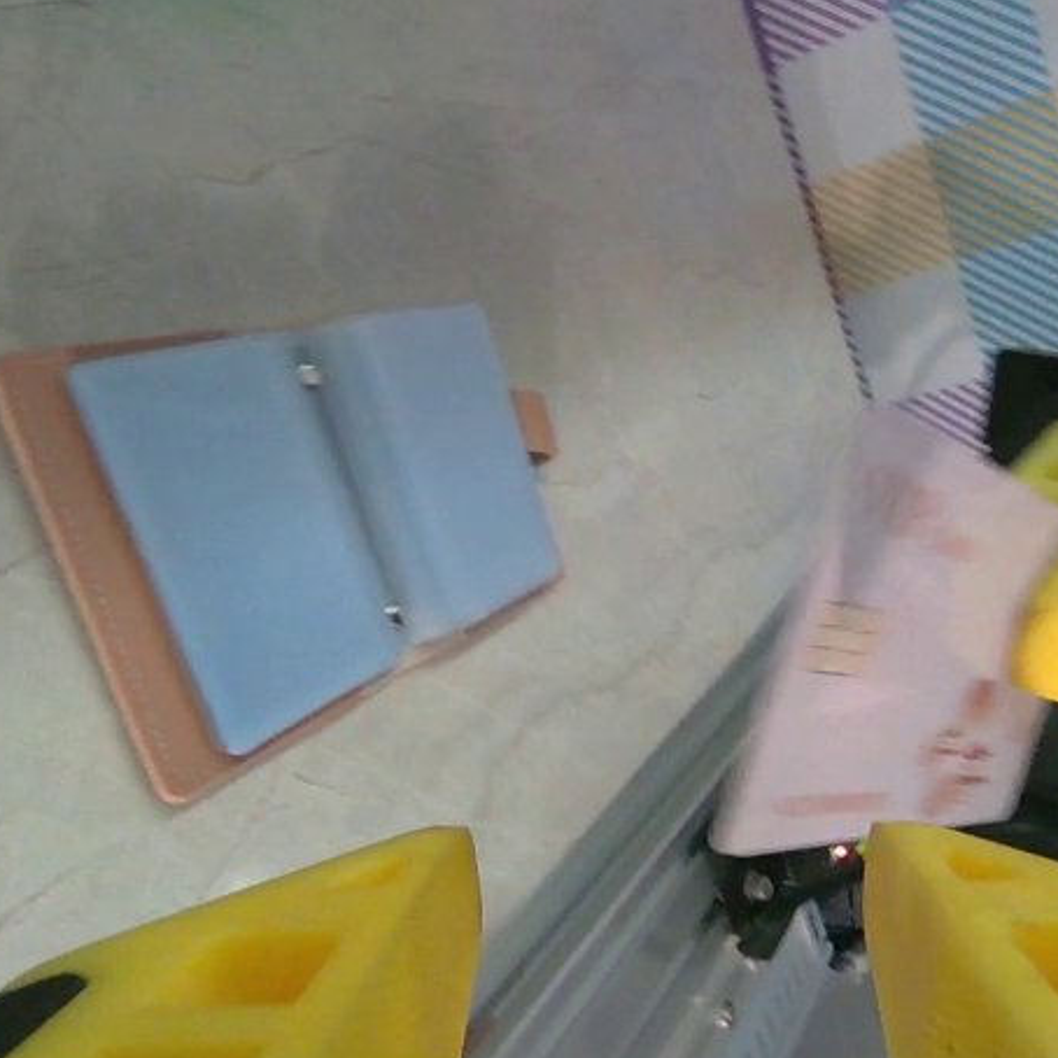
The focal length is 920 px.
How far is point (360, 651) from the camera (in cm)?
24.8
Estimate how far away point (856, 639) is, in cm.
11.0
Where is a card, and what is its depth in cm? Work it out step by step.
Location: (891, 718)
Endpoints: (857, 836), (988, 460)
Size in the image = √((988 − 857)² + (836 − 460)²) = 398 px
True size ≈ 5.4 cm
Distance = focal length × true size / size in the image = 920 × 5.4 / 398 = 12.5 cm
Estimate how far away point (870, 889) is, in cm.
9.1
